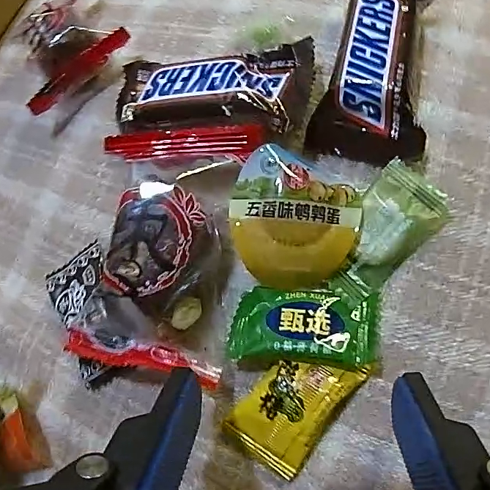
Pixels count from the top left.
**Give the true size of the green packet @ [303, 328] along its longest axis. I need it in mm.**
approx. 46 mm

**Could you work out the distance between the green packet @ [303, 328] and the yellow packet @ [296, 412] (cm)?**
approx. 2.6 cm

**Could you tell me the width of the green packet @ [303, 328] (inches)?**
approx. 0.8 in

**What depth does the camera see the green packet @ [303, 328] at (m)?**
approx. 0.138 m

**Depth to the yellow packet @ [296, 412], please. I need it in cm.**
approx. 13.5 cm

